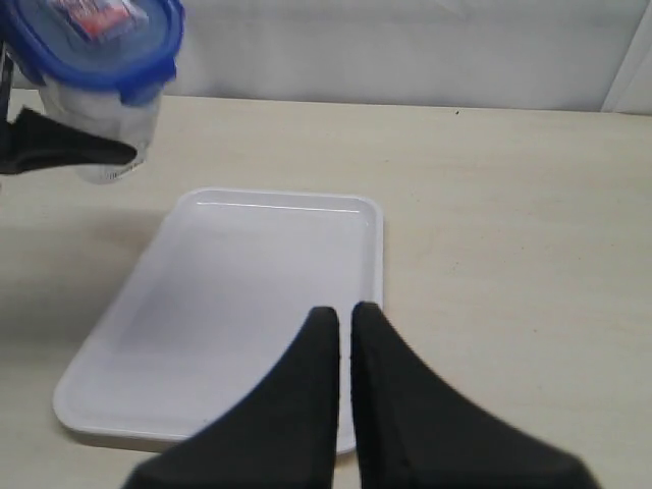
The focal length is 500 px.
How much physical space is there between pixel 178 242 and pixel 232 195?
0.080 metres

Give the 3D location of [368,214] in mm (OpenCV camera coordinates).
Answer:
(42, -10, 493)

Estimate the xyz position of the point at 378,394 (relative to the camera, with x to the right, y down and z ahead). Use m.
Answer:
(0.008, 0.026, 0.076)

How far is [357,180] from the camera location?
0.552 metres

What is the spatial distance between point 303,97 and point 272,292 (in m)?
0.403

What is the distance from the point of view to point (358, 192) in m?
0.532

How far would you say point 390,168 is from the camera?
22.70 inches

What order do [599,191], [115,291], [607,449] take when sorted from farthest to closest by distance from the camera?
[599,191] → [115,291] → [607,449]

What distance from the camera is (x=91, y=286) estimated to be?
0.404 metres

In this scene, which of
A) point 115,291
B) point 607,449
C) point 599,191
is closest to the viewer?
point 607,449

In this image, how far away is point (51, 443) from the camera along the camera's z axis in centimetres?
29.8

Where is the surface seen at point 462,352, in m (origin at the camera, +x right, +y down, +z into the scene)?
(0.098, 0.092, 0.360)

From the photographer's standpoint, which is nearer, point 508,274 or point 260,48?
point 508,274

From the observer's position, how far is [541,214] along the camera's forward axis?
51.1 centimetres

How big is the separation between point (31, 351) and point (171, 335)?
93 millimetres

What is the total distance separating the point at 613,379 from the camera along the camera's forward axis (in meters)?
0.348

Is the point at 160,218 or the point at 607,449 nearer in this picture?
the point at 607,449

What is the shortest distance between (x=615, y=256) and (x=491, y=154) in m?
0.204

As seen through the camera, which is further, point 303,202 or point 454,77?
point 454,77

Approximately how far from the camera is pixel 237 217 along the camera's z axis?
48.8 centimetres

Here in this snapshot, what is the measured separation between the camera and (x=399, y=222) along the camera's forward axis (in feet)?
1.602

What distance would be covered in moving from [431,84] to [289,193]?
322 millimetres

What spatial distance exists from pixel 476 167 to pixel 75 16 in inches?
17.90
